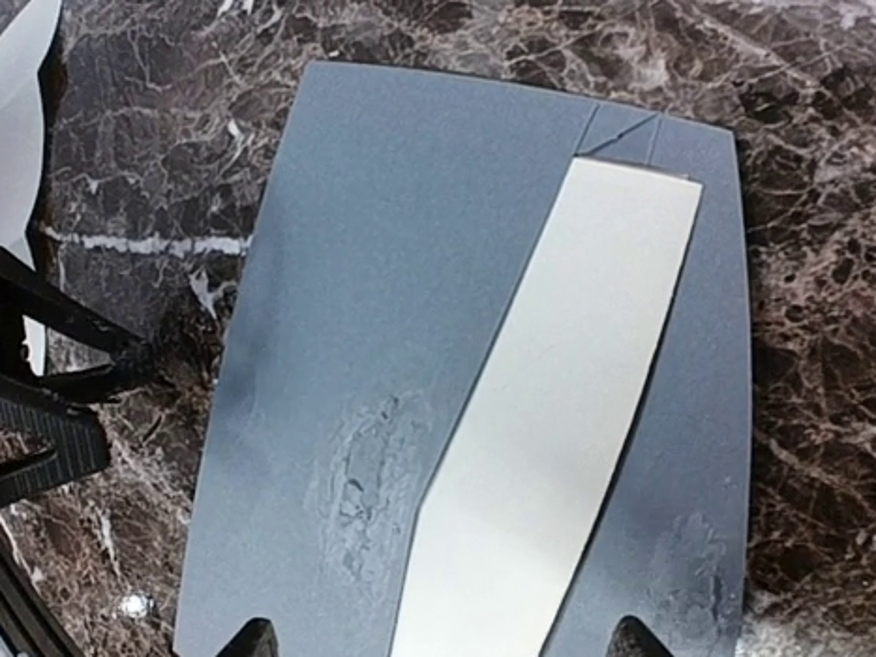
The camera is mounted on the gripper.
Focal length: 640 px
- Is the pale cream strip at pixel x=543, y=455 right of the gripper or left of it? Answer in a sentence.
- With respect to the fingers, the pale cream strip at pixel x=543, y=455 is located on the right.
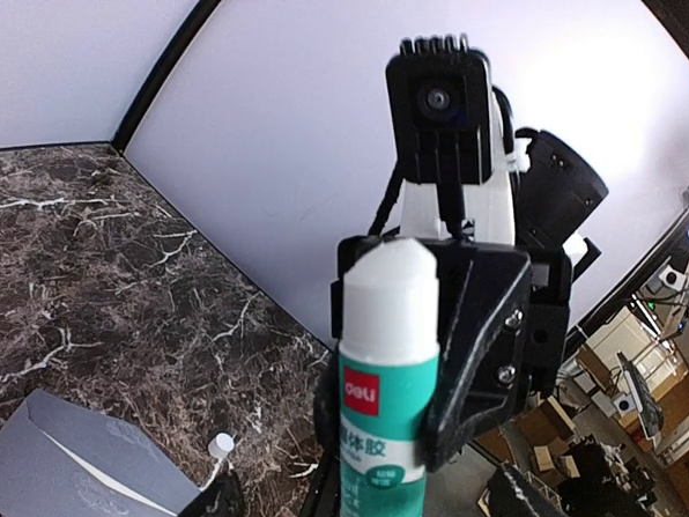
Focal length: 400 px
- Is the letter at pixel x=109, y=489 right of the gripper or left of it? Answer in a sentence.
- With respect to the fingers, the letter at pixel x=109, y=489 is located on the left.
